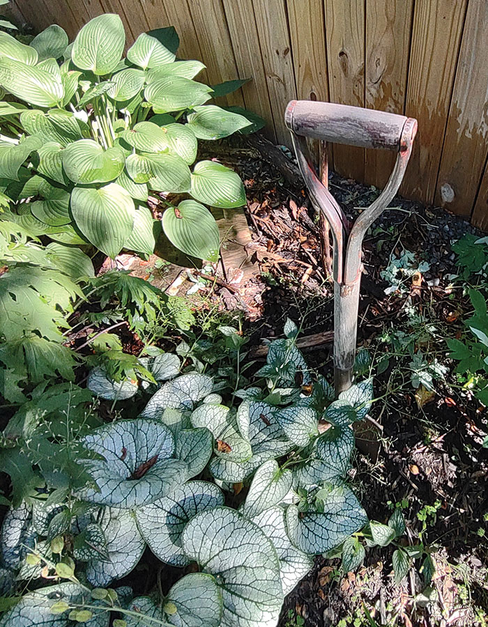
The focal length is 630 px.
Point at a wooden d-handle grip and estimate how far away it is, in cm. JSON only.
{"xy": [350, 124], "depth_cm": 56.6}
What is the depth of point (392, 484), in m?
0.83
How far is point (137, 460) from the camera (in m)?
0.71
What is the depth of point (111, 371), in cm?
82.5
